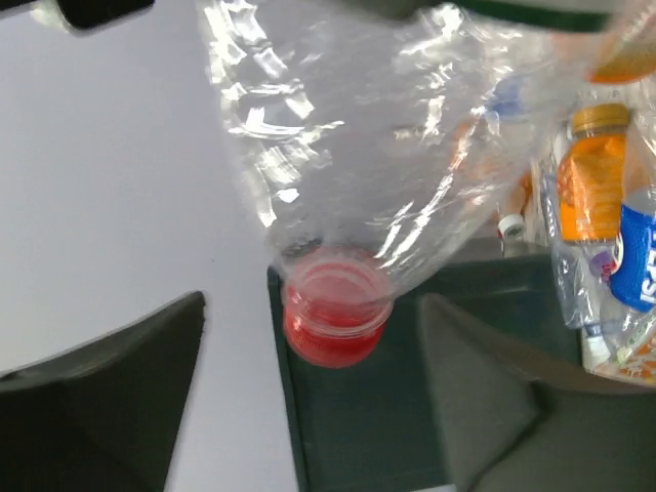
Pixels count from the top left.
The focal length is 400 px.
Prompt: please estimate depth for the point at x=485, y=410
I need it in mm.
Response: 90 mm.

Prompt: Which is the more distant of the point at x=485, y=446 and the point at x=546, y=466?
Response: The point at x=485, y=446.

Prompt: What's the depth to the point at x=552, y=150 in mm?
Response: 469 mm.

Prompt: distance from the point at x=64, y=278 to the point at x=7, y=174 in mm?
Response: 200 mm.

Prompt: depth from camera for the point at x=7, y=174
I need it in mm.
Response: 684 mm.

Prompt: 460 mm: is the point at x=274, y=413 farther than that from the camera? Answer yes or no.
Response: Yes.

